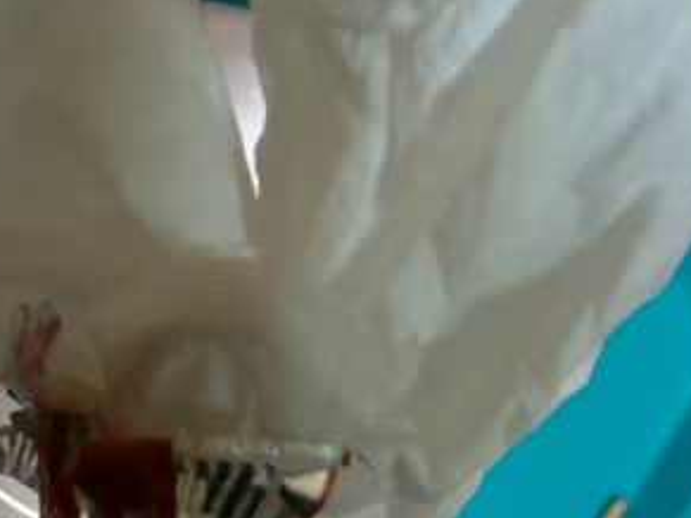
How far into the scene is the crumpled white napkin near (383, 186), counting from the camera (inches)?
around 8.1 in
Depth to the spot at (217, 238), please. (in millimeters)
around 204 mm
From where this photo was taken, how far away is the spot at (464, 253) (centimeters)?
around 20.9 cm
